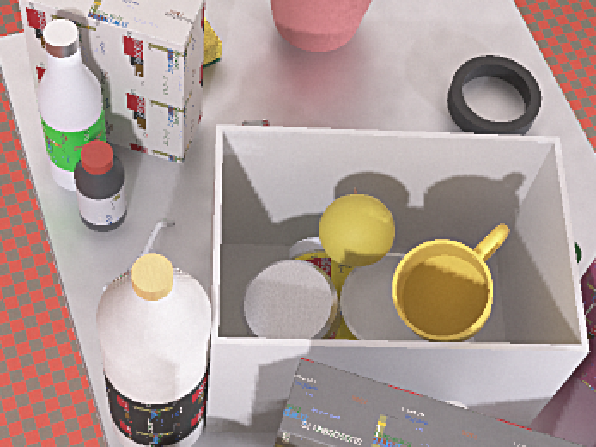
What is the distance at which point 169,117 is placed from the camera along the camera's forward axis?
1.173 m

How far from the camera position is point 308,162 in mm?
1063

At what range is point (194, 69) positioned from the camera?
1151 millimetres

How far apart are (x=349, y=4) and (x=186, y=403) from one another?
47.3 centimetres

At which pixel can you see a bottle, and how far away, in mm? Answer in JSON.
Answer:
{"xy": [155, 356], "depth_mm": 888}

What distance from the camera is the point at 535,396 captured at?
1041 mm

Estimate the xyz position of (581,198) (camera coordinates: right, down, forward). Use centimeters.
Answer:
(30.3, -2.7, 127.1)

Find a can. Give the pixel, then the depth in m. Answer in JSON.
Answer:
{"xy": [291, 303], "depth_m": 1.020}

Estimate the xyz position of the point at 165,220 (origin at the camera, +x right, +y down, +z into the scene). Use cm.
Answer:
(-13.4, -0.3, 120.8)

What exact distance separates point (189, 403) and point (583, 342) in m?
0.325

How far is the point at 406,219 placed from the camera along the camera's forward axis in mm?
1163

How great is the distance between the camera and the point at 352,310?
105.2 centimetres

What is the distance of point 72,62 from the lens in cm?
105.1

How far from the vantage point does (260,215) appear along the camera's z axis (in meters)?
1.152
